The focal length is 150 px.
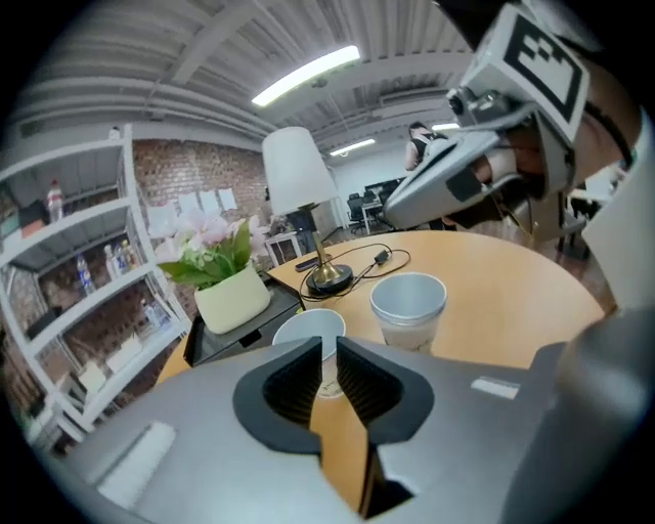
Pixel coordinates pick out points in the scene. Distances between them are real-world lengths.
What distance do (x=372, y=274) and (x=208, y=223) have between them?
0.359 m

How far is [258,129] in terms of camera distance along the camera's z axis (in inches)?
72.73

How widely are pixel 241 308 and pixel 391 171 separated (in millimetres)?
5368

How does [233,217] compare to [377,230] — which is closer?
[233,217]

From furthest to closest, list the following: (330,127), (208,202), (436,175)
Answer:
(330,127), (208,202), (436,175)

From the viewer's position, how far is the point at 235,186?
191.6 centimetres

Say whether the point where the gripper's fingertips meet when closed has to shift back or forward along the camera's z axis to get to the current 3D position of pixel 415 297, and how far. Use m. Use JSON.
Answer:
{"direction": "forward", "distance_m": 0.055}

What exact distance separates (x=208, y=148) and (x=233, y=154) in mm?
458

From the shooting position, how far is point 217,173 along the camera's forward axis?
5.357 feet

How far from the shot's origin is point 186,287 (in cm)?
121.8

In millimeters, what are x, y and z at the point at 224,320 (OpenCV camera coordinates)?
(-156, 92, 203)

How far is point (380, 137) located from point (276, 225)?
4217 mm

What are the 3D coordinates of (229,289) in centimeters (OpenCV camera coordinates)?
(-14.5, 4.2, 20.8)

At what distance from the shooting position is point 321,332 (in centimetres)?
17.0

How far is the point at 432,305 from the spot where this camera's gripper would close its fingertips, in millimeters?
112

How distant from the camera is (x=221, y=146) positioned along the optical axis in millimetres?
1655

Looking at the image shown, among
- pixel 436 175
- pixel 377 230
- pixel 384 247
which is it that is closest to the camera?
pixel 436 175

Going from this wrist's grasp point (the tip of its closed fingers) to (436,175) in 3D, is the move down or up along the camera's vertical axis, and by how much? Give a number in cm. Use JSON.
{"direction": "up", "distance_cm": 10.8}

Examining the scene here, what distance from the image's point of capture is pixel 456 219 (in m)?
0.119

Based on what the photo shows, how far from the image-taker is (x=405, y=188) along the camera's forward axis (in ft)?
0.356

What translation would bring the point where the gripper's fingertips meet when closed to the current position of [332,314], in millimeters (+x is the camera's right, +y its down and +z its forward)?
(-2, 3, 48)

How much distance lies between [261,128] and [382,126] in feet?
11.017

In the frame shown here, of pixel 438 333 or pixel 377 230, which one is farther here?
pixel 377 230

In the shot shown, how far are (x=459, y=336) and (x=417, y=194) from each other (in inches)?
7.52

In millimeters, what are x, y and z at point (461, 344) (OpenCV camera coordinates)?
(168, 104, 142)

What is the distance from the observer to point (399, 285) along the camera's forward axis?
0.565 ft

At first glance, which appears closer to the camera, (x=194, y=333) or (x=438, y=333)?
(x=438, y=333)
